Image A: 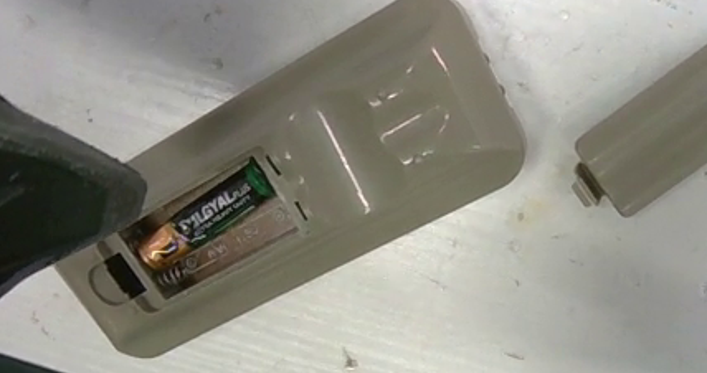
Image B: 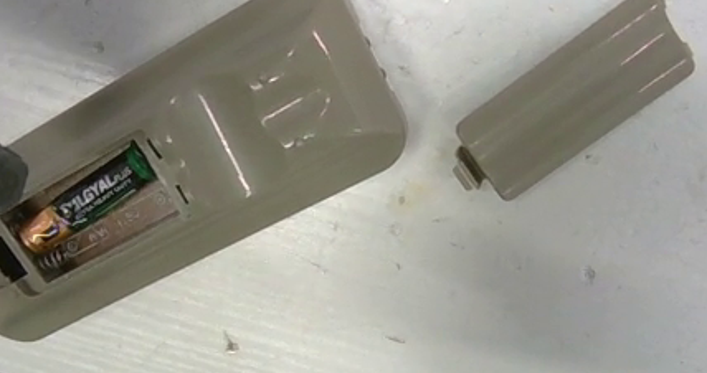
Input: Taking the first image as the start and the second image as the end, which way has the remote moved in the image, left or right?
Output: left
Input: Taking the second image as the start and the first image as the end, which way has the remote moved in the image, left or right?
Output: right
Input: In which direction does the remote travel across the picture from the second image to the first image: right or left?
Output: right
